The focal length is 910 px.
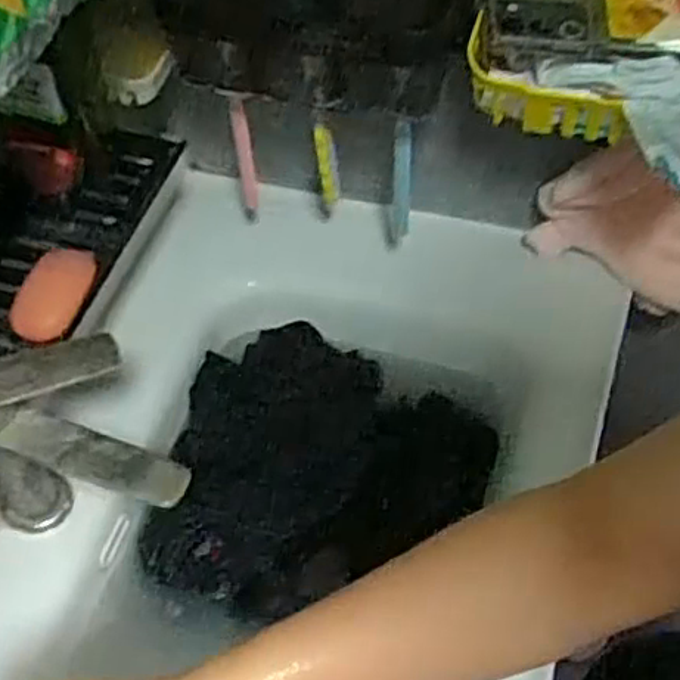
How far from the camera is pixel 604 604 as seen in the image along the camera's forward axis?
1.375ft

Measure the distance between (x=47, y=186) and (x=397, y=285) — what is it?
0.349 metres

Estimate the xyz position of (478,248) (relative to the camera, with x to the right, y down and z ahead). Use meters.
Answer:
(0.136, -0.087, 0.917)

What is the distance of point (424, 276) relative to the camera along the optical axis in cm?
91.5

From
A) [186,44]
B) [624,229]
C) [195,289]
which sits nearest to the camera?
[186,44]

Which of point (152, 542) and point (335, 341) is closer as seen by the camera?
point (152, 542)

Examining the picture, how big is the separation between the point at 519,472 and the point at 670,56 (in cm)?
36.0

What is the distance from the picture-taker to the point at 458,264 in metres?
0.911

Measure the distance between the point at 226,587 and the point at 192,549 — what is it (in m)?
0.045

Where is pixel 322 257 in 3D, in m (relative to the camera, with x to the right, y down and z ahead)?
(-0.018, -0.081, 0.937)

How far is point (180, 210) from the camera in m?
0.952

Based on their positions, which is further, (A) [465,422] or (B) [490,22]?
(A) [465,422]

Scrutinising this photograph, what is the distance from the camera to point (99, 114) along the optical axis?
782mm

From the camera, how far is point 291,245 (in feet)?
3.094

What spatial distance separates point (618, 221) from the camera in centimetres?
81.7

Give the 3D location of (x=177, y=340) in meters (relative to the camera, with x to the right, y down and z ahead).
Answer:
(-0.159, 0.001, 0.893)

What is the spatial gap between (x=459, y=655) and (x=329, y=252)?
570mm

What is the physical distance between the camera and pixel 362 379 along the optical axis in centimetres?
87.7

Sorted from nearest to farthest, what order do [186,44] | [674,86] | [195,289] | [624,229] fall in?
[674,86] < [186,44] < [624,229] < [195,289]

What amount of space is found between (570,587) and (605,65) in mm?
382

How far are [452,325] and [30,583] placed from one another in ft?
1.482

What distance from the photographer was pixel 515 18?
649 millimetres

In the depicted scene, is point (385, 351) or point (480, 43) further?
point (385, 351)
